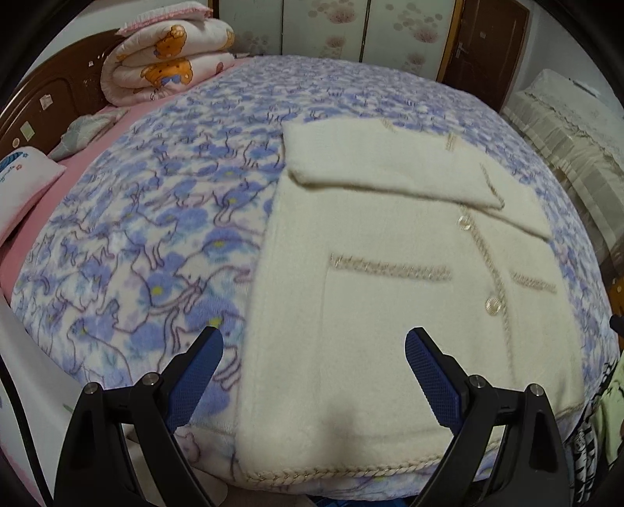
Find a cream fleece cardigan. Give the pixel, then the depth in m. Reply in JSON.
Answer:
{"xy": [382, 250], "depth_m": 0.268}

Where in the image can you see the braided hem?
(351,472)

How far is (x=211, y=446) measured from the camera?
0.506ft

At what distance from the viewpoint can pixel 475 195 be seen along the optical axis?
344 millimetres

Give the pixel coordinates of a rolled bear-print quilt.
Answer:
[164, 59]

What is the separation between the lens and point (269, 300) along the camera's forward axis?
22.2cm

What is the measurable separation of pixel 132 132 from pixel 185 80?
0.495 metres

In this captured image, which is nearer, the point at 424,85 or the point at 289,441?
the point at 289,441

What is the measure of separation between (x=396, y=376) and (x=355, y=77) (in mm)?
1137

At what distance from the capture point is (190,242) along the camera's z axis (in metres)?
0.265

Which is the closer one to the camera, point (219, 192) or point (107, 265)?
point (107, 265)

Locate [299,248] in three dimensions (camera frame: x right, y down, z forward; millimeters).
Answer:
(-12, -18, 263)

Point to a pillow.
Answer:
(23, 183)

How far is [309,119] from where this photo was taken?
47.6 centimetres

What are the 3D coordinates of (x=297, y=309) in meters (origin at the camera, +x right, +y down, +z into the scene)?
(-0.012, 0.042, 0.222)

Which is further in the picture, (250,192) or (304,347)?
(250,192)

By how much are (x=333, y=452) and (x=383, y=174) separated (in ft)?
1.209

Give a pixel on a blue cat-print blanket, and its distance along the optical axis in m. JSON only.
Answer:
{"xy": [156, 218], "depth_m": 0.286}

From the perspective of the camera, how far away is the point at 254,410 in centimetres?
16.7

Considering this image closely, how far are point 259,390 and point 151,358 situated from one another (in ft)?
0.383

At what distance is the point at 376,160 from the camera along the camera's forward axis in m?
0.371

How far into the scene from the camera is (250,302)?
22.3cm
